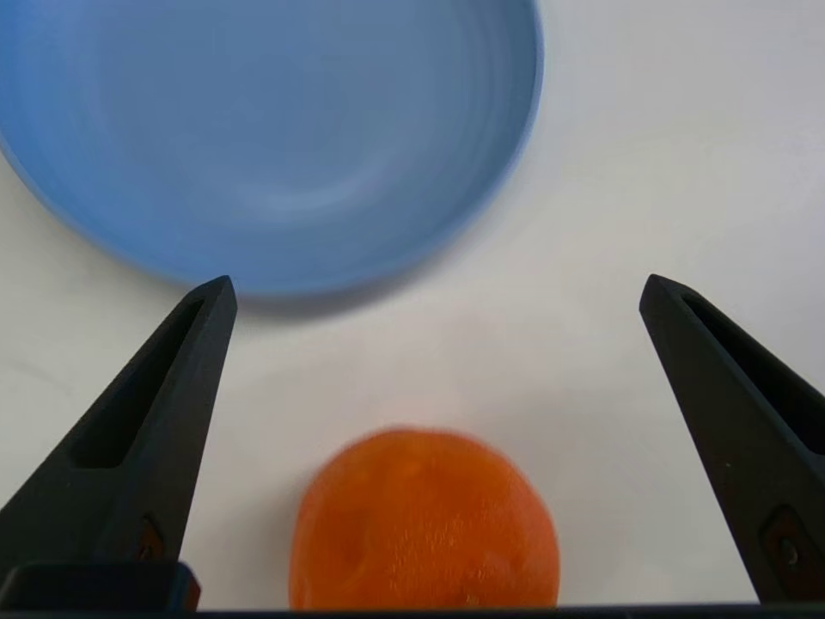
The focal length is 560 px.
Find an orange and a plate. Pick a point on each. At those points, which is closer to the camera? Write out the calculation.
Orange: pixel (423, 519), depth ≈ 13.3 cm
Plate: pixel (253, 129), depth ≈ 21.2 cm
Compare the depths: 13.3 < 21.2
Closer: orange
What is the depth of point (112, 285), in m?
0.199
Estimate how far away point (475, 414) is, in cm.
20.9
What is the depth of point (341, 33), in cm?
22.4
